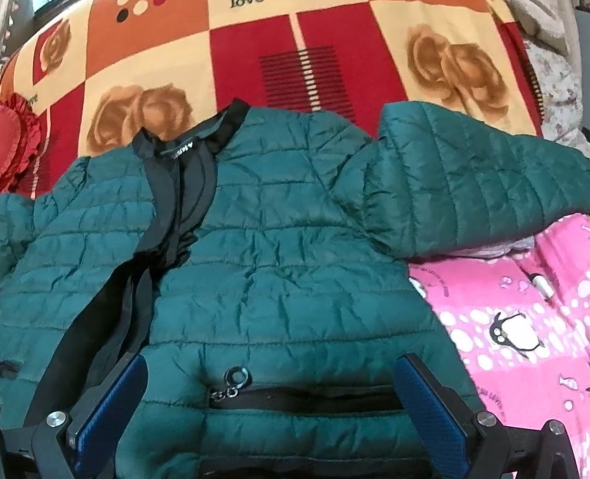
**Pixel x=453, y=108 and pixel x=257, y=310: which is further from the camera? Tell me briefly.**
Pixel x=453, y=108 is more distant.

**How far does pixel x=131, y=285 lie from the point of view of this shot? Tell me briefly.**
It's roughly 197 millimetres from the lens.

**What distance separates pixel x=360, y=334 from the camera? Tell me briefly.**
Depth: 172 millimetres.

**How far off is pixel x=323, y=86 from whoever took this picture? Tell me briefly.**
Somewhere near 378 millimetres.

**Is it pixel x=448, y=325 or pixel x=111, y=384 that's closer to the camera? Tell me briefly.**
Should be pixel x=111, y=384.

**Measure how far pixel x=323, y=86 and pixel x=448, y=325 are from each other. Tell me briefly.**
The distance is about 342 millimetres.

